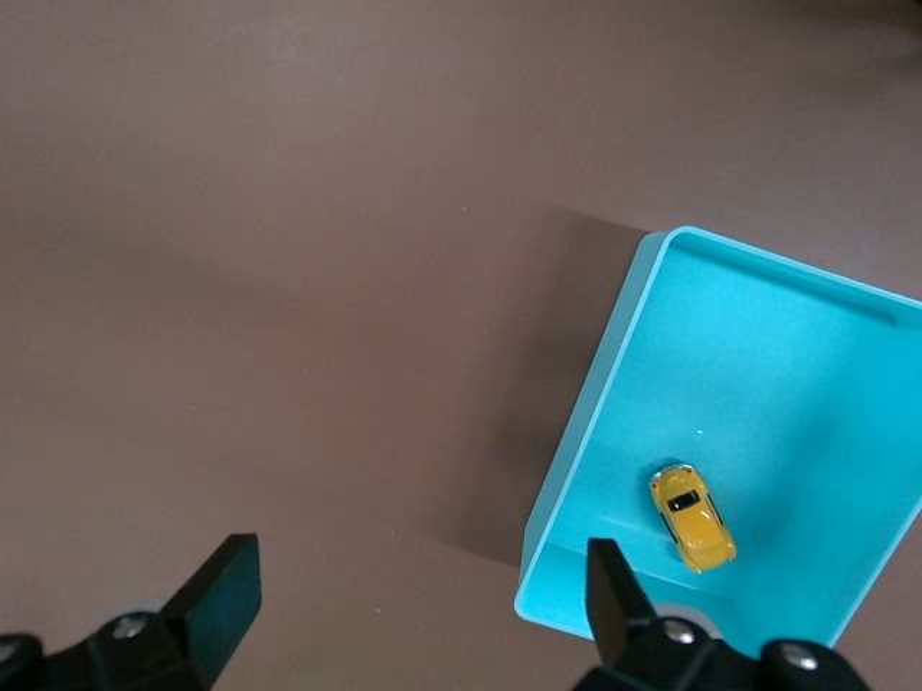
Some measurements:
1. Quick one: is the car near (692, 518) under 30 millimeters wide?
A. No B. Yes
A
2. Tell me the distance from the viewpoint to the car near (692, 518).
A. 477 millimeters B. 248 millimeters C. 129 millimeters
A
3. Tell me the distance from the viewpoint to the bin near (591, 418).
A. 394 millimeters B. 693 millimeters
A
